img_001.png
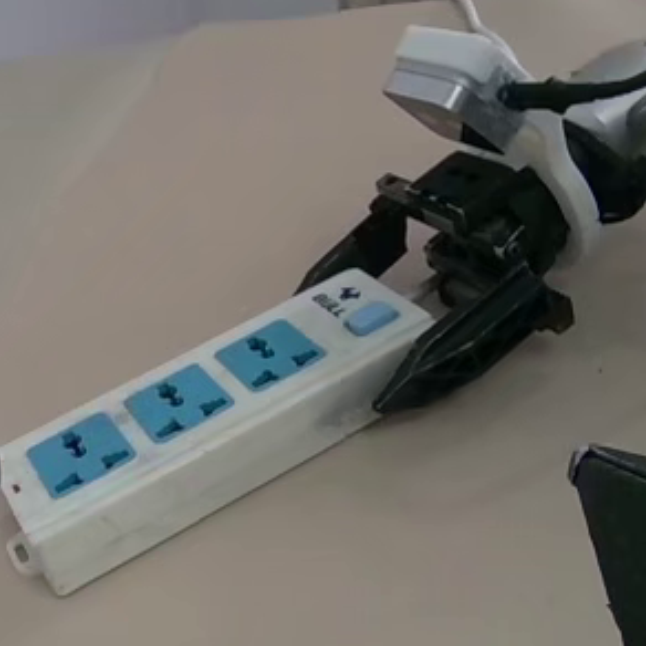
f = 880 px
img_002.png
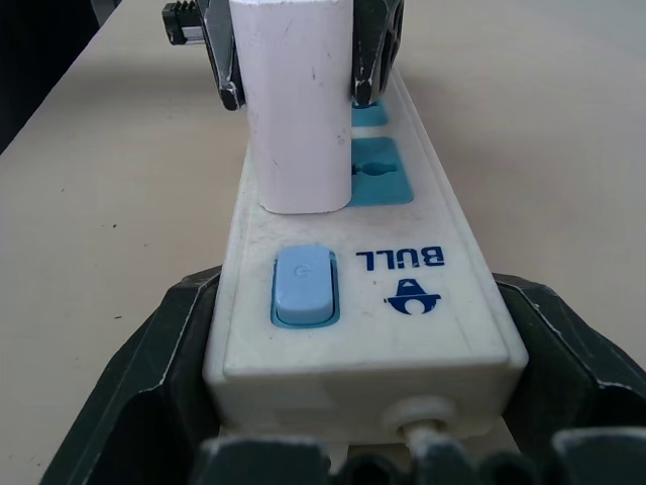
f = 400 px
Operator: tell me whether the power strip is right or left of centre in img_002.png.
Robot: right
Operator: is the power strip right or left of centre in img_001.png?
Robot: left
